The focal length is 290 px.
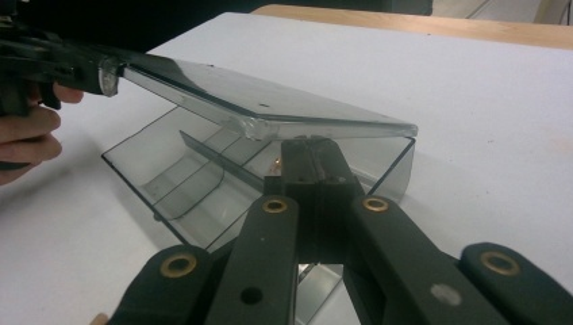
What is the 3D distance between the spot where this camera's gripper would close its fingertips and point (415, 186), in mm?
113

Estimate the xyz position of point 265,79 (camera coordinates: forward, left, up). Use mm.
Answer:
(344, 24, 97)

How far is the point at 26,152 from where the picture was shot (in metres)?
0.233

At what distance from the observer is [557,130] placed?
8.00 inches

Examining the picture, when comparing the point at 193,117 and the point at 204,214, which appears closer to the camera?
the point at 204,214

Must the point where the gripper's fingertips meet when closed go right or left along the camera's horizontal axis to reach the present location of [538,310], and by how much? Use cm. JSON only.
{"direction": "right", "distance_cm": 3.0}

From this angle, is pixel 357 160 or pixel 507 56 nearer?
pixel 357 160

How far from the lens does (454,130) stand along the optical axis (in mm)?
223

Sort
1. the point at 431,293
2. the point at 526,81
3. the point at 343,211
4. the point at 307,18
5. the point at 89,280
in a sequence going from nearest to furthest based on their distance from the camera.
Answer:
the point at 431,293
the point at 343,211
the point at 89,280
the point at 526,81
the point at 307,18

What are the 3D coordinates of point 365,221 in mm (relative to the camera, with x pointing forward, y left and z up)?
(65, -18, -13)

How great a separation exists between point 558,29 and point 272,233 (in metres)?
0.442

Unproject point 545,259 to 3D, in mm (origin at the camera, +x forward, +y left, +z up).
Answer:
(148, -131, -49)

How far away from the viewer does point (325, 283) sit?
0.159m

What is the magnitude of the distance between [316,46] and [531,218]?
0.299 metres

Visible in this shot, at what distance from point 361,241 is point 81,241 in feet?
0.769

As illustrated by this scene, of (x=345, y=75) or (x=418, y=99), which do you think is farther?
(x=345, y=75)

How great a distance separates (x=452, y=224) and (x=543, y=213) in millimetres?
49

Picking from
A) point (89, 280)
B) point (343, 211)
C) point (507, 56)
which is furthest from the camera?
point (507, 56)

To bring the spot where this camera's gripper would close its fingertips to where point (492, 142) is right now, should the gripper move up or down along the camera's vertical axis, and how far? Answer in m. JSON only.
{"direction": "up", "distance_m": 0.020}

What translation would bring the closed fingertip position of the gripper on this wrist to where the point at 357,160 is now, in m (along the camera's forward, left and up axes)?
(0.103, -0.043, 0.008)

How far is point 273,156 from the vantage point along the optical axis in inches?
9.56

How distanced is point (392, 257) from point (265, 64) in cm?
35.3

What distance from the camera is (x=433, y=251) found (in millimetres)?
56

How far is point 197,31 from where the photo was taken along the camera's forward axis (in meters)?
0.525

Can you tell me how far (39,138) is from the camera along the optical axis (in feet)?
0.796

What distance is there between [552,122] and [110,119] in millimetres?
427

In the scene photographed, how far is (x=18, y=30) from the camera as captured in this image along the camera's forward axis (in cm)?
21.1
